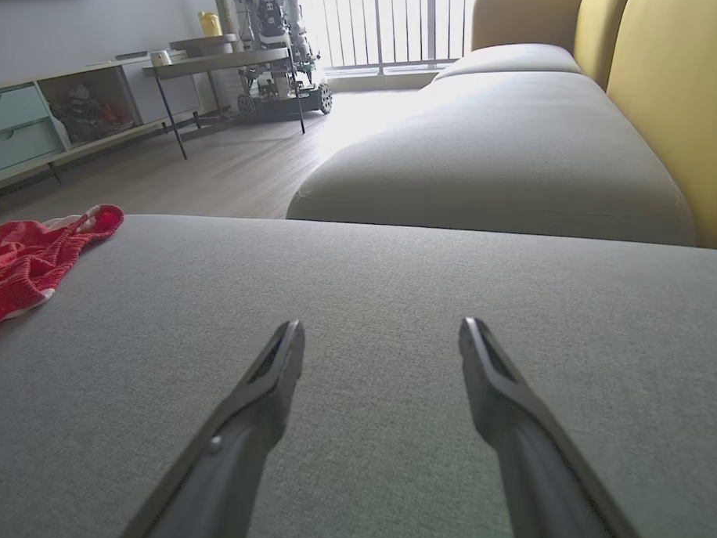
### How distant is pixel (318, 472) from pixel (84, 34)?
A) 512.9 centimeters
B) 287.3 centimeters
B

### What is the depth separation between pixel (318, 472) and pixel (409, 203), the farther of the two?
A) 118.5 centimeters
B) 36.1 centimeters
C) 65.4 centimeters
B

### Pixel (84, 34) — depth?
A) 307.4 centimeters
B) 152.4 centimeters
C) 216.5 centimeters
C

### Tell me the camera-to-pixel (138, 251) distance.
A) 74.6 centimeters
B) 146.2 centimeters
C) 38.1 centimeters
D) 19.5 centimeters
C

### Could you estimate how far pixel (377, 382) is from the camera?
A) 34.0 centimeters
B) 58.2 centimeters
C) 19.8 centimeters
C

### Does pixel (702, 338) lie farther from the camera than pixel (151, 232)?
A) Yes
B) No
B

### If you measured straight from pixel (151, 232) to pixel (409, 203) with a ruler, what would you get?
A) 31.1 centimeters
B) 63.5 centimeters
A

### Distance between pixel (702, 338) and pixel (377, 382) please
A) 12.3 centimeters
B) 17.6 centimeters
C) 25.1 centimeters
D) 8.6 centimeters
B

